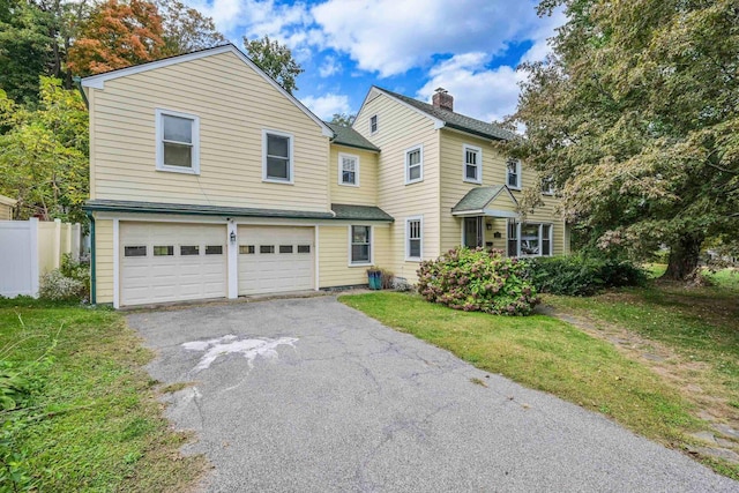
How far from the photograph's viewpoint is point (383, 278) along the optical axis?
1229cm

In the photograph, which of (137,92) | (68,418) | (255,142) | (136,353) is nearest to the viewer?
(68,418)

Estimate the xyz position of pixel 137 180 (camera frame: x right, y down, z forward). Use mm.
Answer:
(-5956, -1693, 8531)

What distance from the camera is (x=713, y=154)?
17.7 feet

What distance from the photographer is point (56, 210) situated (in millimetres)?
13422

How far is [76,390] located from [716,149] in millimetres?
8988

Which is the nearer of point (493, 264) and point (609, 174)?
point (609, 174)

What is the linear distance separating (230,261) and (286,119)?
16.0 ft

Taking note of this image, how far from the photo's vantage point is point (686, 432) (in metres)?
3.03

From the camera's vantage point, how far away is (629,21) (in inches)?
245

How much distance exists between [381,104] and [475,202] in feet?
19.7

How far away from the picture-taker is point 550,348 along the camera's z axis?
537 cm

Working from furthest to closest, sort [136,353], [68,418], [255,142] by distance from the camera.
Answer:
[255,142] > [136,353] > [68,418]

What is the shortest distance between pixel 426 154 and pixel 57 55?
22531mm

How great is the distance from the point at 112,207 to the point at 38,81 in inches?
719

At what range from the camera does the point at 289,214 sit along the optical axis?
10477 mm

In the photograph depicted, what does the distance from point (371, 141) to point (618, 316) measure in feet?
35.0

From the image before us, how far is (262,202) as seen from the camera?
1031cm

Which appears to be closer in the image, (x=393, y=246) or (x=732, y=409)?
(x=732, y=409)

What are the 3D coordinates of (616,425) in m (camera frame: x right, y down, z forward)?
(2.32, 1.68, 3.12)

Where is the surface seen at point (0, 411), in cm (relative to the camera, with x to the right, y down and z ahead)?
(-200, 90, 180)

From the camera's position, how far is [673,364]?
192 inches
